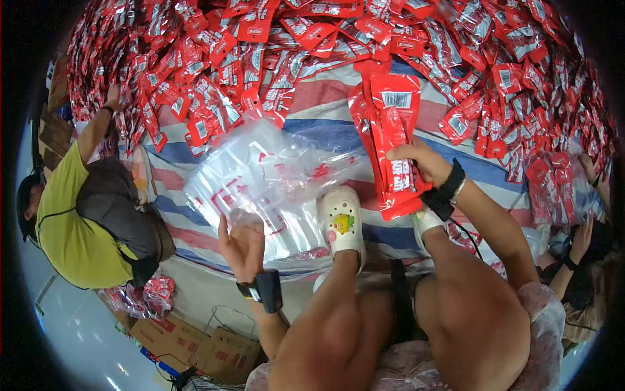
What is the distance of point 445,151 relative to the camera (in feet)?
1.38

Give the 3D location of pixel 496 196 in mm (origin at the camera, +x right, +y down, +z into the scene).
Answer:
(550, -18, 454)

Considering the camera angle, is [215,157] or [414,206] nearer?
[414,206]

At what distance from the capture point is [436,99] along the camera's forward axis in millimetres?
363

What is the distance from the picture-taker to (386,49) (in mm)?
313

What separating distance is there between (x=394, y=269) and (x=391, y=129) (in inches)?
11.37

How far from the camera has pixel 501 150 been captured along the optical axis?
14.58 inches

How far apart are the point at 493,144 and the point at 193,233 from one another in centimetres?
102.0

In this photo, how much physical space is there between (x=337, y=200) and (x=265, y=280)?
24.7 centimetres

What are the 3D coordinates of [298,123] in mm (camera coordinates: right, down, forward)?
(-56, -184, 443)

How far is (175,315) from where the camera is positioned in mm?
1073

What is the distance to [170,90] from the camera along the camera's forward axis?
0.41m

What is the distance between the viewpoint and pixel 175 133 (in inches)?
19.29

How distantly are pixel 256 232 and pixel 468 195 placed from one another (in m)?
0.36

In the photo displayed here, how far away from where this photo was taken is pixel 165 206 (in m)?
0.61

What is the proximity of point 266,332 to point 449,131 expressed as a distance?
22.88 inches

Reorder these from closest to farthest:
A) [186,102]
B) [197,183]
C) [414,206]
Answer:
1. [414,206]
2. [186,102]
3. [197,183]

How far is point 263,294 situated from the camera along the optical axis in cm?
27.3

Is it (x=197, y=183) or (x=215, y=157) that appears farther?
(x=197, y=183)

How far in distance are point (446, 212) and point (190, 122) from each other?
66.2 cm

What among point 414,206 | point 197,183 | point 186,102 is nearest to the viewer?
point 414,206

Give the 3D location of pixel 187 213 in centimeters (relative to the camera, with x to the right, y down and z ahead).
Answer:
(-48.1, 4.0, 59.5)
